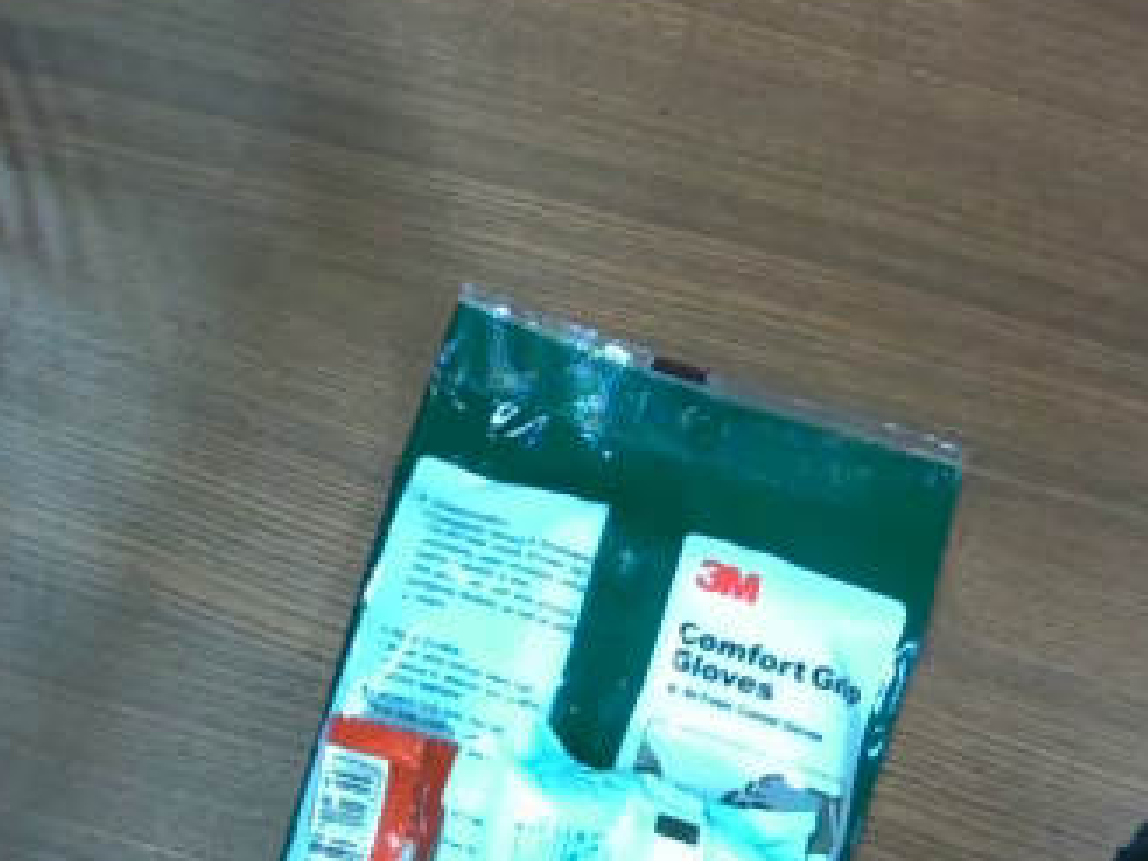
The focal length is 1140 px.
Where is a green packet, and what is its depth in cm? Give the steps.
Pixel: (642, 614)
Opposite edges: (338, 681), (851, 843)
Apparent size = √((851 - 338)² + (843 - 681)²) = 538 px
Physical size ≈ 13.6 cm
Distance = focal length × physical size / apparent size = 1140 × 13.6 / 538 = 28.8 cm
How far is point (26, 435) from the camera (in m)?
0.30
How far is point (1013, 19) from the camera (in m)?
0.33
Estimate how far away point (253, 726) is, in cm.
28.9
